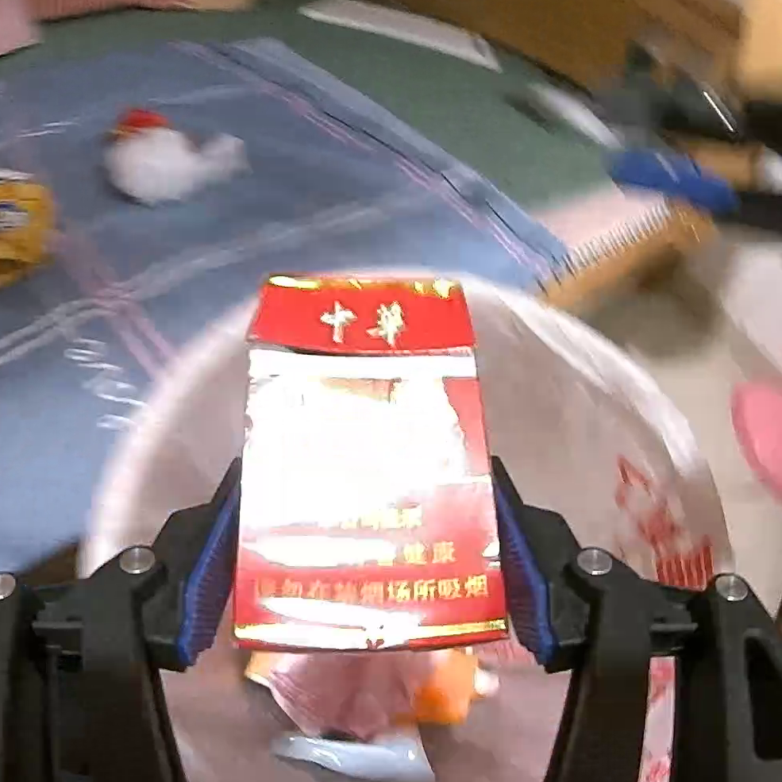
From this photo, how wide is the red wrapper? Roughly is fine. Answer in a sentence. Width-wise, the red wrapper comes in at 5 cm.
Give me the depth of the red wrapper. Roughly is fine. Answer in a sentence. The image puts the red wrapper at a depth of 9 cm.
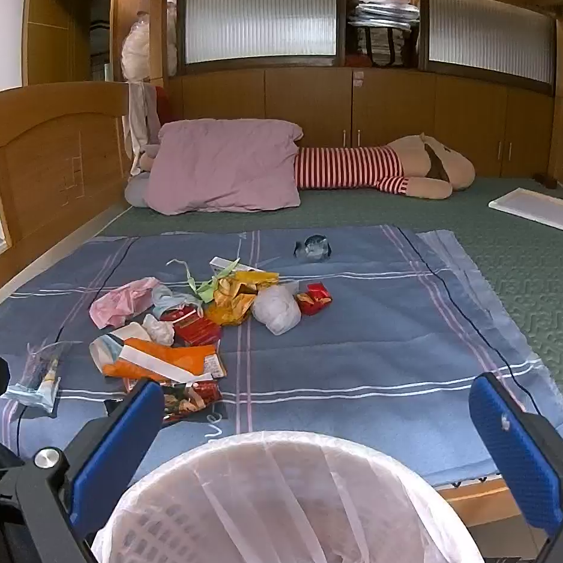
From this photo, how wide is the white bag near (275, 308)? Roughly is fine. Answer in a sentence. Width-wise, the white bag near (275, 308) comes in at 6 cm.
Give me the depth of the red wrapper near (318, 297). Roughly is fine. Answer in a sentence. The image puts the red wrapper near (318, 297) at a depth of 60 cm.
